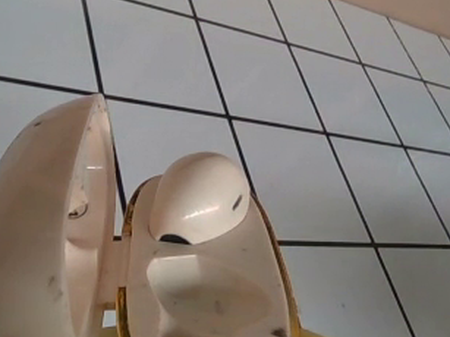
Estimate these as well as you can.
If you subtract the horizontal image position of the lid from that of the earbud seen at column 204, row 194, measured from the left edge, is the result positive?
yes

Which way, right or left in the camera's view, would the earbud seen at column 204, row 194 move if kicked on the side turned toward the lid?
right

